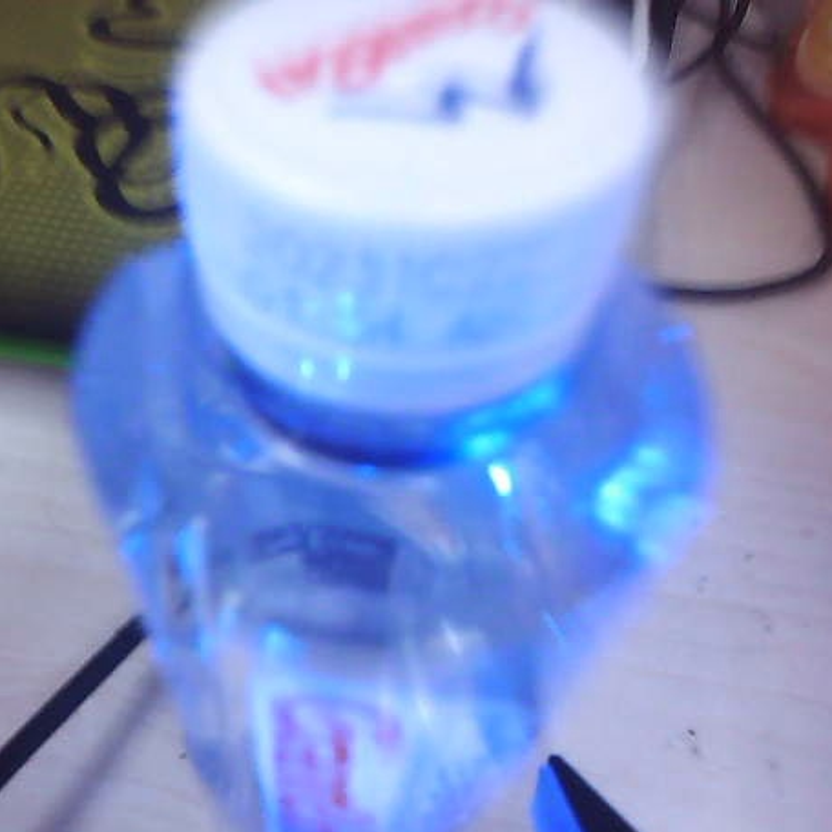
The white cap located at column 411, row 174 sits 7.3 cm from the gripper's fingertips.
